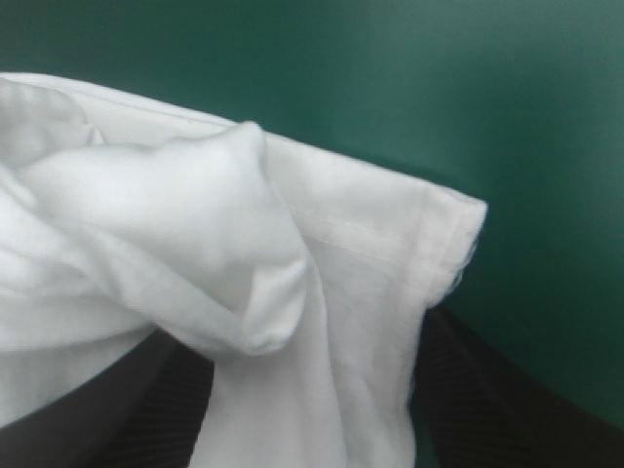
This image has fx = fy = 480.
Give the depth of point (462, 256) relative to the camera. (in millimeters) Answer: 111
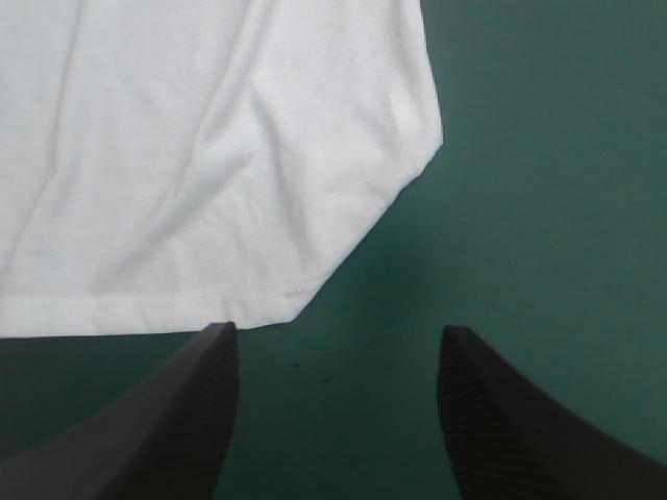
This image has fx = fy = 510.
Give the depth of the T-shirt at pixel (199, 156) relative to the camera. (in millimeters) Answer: 286
